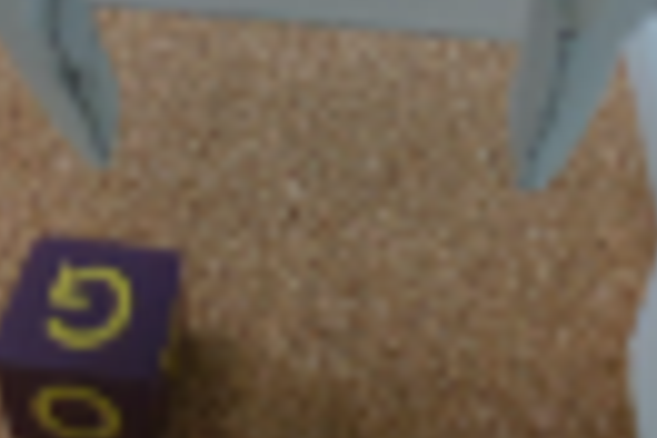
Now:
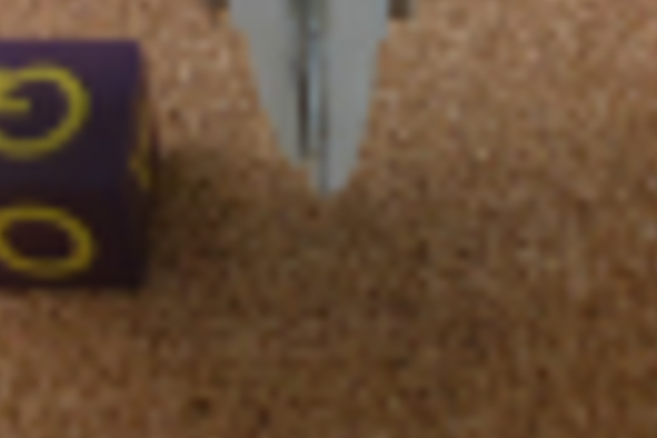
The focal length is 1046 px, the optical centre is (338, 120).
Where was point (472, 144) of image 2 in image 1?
[449, 363]
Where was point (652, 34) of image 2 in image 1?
[617, 281]
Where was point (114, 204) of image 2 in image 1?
[142, 393]
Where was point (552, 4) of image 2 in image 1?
[536, 241]
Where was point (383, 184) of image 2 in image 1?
[366, 389]
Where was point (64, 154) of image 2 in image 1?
[109, 347]
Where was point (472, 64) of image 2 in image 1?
[460, 289]
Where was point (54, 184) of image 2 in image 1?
[97, 372]
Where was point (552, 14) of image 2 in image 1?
[534, 251]
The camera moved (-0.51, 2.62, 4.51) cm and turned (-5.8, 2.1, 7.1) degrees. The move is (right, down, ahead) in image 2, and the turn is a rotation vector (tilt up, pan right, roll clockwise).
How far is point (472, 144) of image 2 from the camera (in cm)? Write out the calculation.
Match in image 1: (449, 363)
Lens distortion: small
Without the rotation = (449, 363) rotated by (5.8, -2.1, -7.1) degrees = (431, 240)
Parallax in y = 240 − 144 = 96 px
Pixels from centre = 240 − 120 = 120 px
Depth = (focal length × move down − pixels from centre × move ahead) ÷ parallax = (1046 × 2.62 − 120 × 4.51) ÷ 96 = (2740.52 − 541.2) ÷ 96 = 2199.32 ÷ 96 = 22.9 cm
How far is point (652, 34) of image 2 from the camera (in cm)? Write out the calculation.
Match in image 1: (617, 281)
Lens distortion: small
Without the rotation = (617, 281) rotated by (5.8, -2.1, -7.1) degrees = (585, 141)
Parallax in y = 141 − 34 = 107 px
Pixels from centre = 141 − 120 = 21 px
Depth = (focal length × move down − pixels from centre × move ahead) ÷ parallax = (1046 × 2.62 − 21 × 4.51) ÷ 107 = (2740.52 − 94.71) ÷ 107 = 2645.81 ÷ 107 = 24.7 cm
